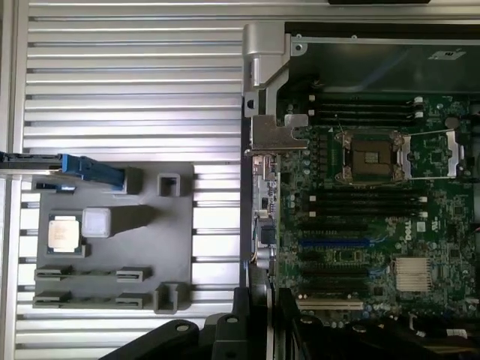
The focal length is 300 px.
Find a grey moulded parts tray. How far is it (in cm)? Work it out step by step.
Position in the image: (137, 268)
Edge pixels: (38, 234), (191, 238)
Apparent span = sqrt((191 - 38)^2 + (238 - 234)^2) = 153 px
Actual span ≈ 21.8 cm
Distance = focal length * actual span / apparent span = 300 * 21.8 / 153 = 42.7 cm
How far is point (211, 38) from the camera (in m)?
0.442
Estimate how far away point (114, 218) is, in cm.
28.9
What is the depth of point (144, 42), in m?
0.442
